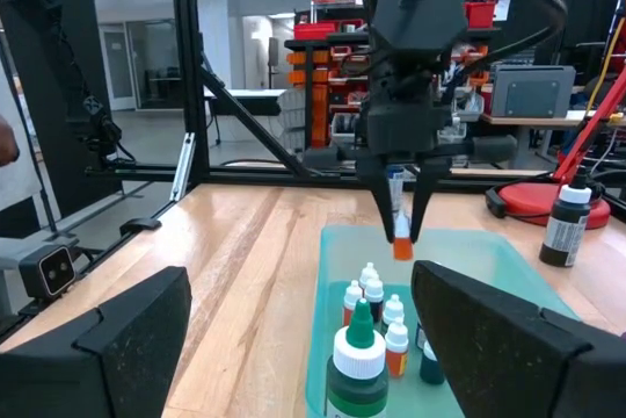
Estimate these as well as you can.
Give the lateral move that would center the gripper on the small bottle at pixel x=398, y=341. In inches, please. Right: 3.6 inches.
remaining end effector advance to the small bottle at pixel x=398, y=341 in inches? 5.5 inches.
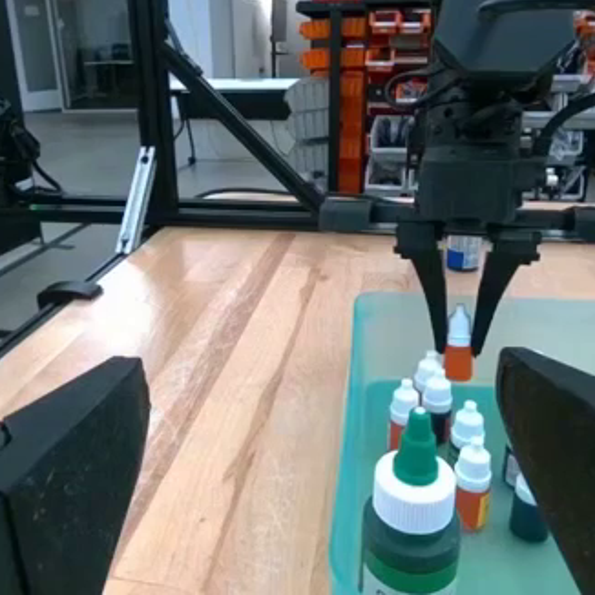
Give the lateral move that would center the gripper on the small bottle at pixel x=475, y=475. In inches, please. Right: 3.6 inches.
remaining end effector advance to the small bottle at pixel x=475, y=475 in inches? 5.5 inches.
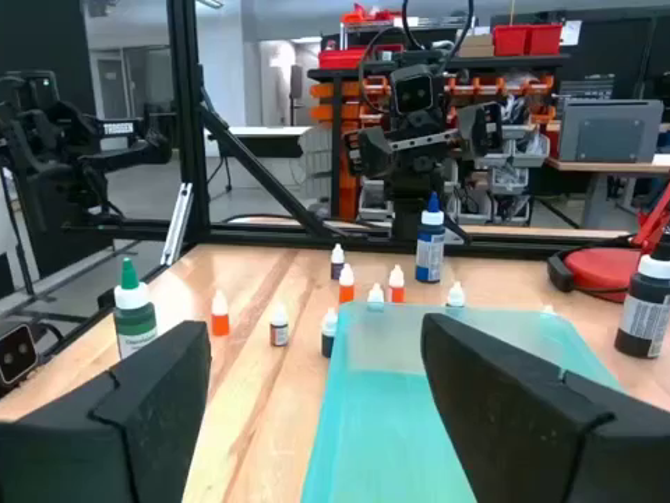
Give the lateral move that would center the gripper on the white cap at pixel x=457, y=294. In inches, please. Right: 7.5 inches.
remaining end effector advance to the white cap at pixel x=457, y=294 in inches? 13.9 inches.
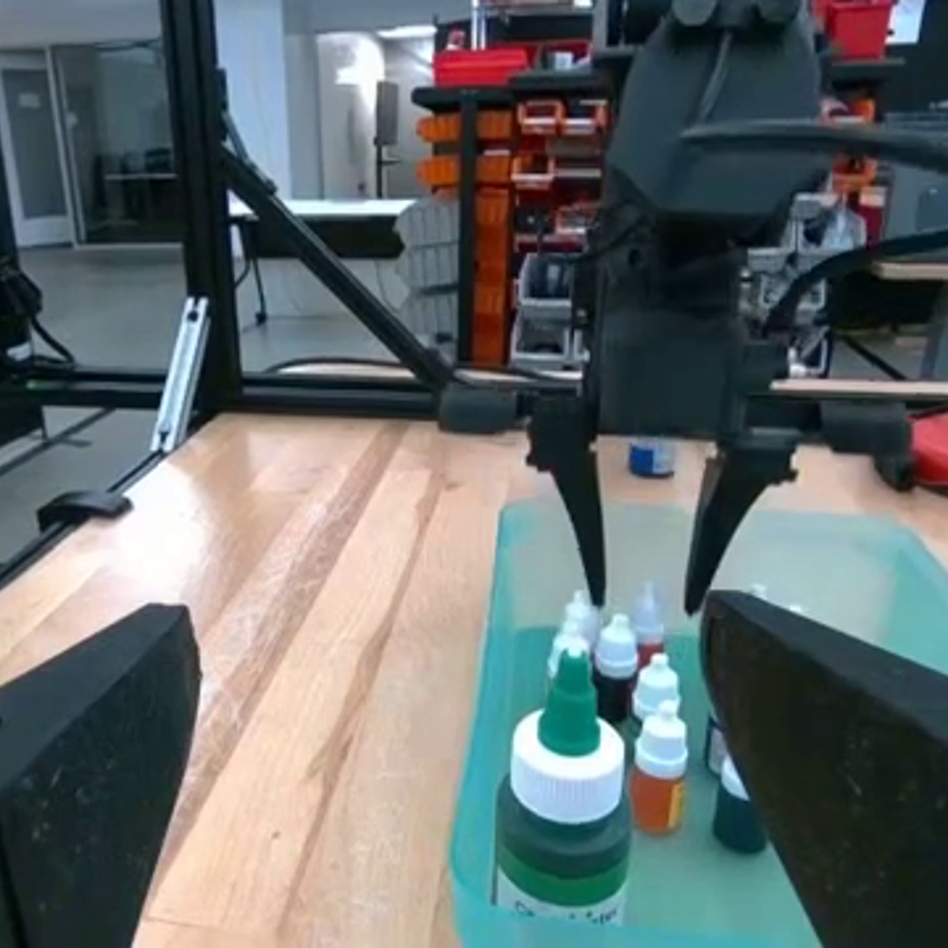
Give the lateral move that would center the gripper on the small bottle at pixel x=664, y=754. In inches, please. Right: 3.6 inches.
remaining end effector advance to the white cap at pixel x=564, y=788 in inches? 3.0 inches.
